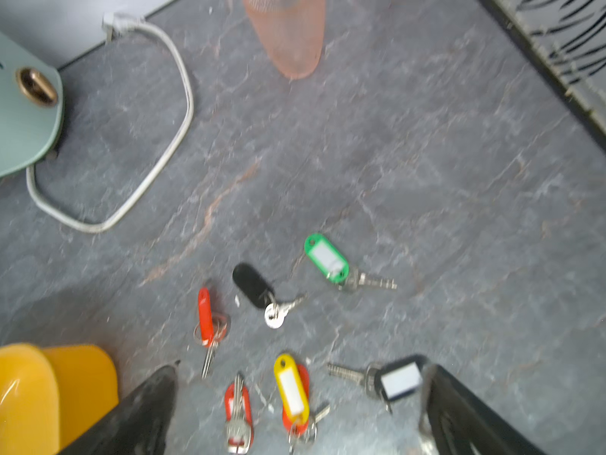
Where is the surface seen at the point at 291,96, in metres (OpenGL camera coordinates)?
(-0.012, 0.136, -0.282)

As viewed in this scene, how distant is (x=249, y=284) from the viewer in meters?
0.242

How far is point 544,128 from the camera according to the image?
226 millimetres

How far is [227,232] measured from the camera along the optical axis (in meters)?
0.261

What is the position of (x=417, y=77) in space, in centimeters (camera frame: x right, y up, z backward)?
(11.8, 14.2, -25.9)

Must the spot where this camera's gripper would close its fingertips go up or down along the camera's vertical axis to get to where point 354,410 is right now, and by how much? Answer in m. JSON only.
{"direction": "down", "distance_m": 0.088}

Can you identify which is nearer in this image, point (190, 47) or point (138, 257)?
point (138, 257)

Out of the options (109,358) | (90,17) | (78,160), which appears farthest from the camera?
(90,17)

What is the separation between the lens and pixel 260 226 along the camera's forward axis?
25.6cm

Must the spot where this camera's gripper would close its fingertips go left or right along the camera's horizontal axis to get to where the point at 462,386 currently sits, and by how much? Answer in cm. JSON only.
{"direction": "right", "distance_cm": 5.0}

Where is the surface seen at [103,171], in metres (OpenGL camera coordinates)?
(-0.243, 0.063, -0.309)

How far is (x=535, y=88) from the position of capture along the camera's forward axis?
0.236 m

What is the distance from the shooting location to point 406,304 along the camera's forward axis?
0.216m

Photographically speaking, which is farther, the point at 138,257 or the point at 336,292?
the point at 138,257

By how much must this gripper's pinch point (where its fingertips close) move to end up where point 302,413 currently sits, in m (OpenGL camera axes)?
(-0.001, -0.088, -0.108)

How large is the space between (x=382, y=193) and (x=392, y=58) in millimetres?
142

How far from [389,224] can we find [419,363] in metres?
0.109

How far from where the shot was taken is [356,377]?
0.211 metres

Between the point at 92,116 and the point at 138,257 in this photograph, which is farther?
the point at 92,116

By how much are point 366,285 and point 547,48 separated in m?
0.315

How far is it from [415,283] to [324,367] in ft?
0.336

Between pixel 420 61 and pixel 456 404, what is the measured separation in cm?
29.0

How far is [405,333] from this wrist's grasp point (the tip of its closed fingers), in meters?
0.147

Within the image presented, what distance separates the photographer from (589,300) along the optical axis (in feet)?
0.634

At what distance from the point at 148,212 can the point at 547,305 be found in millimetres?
380

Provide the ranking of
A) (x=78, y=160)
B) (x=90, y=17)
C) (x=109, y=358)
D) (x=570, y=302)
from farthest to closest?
1. (x=90, y=17)
2. (x=78, y=160)
3. (x=109, y=358)
4. (x=570, y=302)

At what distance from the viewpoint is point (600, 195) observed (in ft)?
0.679
